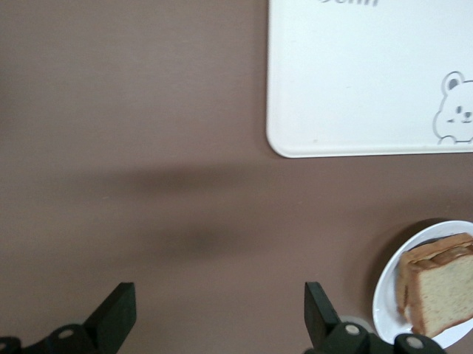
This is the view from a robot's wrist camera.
1. How far are the tips of the gripper jaws from the plate at pixel (389, 324)?
393 mm
